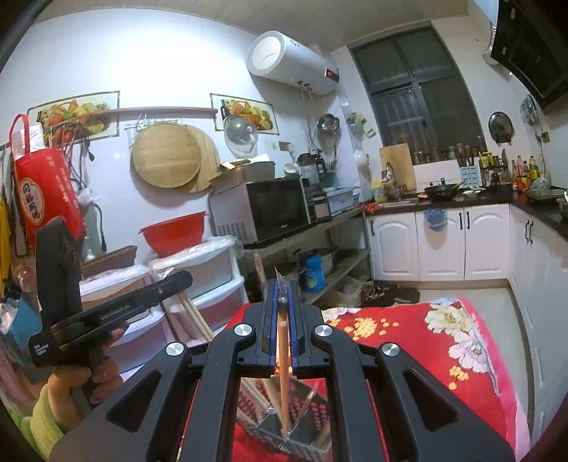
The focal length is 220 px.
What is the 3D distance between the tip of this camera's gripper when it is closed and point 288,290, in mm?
20

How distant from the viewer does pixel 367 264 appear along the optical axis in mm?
1769

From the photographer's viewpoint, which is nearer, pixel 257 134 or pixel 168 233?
pixel 168 233

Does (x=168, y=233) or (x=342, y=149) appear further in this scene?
(x=342, y=149)

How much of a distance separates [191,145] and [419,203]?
1622mm

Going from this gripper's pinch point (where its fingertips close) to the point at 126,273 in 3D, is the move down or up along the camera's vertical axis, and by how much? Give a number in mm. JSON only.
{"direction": "down", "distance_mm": 88}

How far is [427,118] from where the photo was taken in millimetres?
1620

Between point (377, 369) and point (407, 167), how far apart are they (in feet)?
7.295

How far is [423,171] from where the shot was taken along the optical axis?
1.732 metres

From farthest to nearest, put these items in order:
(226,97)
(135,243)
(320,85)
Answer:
(320,85), (226,97), (135,243)

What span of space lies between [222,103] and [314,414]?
1.555m

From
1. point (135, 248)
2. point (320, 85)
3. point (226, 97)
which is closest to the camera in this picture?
point (135, 248)

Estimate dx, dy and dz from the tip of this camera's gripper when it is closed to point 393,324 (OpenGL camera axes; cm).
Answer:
(29.9, -20.7, -36.6)

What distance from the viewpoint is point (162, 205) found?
954 millimetres

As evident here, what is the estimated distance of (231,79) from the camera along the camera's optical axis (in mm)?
1270

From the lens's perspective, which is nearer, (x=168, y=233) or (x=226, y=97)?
(x=168, y=233)

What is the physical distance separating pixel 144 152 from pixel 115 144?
0.567ft

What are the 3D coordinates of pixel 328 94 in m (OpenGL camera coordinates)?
(0.472, 1.404, -1.838)

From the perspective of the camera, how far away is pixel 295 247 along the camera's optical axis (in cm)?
159.5

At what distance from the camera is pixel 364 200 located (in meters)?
1.987

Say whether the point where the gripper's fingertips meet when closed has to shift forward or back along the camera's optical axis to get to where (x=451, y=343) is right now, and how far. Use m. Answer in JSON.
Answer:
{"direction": "forward", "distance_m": 0.216}

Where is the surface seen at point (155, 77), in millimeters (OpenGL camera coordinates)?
(-738, 909, -862)

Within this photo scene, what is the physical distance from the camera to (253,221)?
907 mm

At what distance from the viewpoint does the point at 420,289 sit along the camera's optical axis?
1537mm

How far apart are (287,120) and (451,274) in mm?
1858

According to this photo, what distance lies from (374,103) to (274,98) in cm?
118.5

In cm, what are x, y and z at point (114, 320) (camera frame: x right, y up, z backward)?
(-11.9, -6.1, -11.2)
